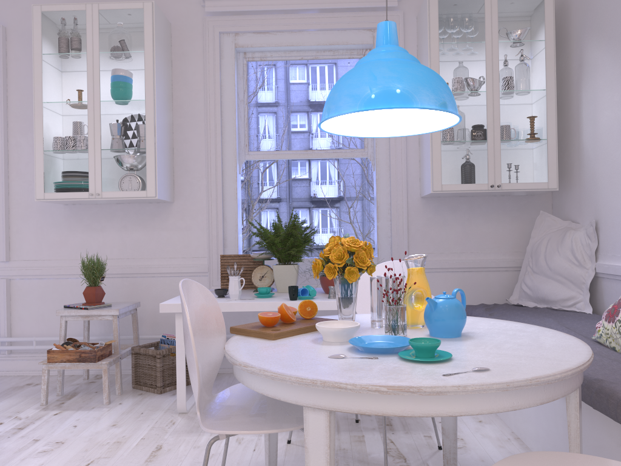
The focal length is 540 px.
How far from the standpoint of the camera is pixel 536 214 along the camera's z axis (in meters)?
3.87

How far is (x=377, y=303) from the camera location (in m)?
1.97

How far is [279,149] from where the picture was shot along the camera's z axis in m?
4.07

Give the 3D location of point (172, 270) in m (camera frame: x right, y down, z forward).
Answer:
(-1.00, 0.27, 3.92)

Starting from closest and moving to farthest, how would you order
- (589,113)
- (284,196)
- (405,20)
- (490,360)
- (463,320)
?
(490,360), (463,320), (589,113), (405,20), (284,196)

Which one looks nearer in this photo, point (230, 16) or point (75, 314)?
point (75, 314)

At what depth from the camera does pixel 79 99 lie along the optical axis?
11.7ft

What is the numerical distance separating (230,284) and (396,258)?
1374 mm

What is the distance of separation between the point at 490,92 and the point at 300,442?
245 centimetres

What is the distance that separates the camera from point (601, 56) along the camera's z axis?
3152 mm

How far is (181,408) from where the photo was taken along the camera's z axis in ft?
9.69

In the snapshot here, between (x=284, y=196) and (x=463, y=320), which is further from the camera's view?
(x=284, y=196)

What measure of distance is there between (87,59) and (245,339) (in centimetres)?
263

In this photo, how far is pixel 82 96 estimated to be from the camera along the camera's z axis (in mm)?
3558

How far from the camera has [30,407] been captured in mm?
3143

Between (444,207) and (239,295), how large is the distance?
169 centimetres

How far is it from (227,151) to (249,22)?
0.95 m

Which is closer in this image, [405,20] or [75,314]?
[75,314]

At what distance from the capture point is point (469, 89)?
350cm

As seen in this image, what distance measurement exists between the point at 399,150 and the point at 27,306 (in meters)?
2.96

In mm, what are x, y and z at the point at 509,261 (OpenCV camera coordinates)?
(1427, 206, 3852)

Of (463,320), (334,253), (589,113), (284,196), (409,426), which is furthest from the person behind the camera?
(284,196)

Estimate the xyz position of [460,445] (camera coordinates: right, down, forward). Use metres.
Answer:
(0.69, 0.97, 2.46)
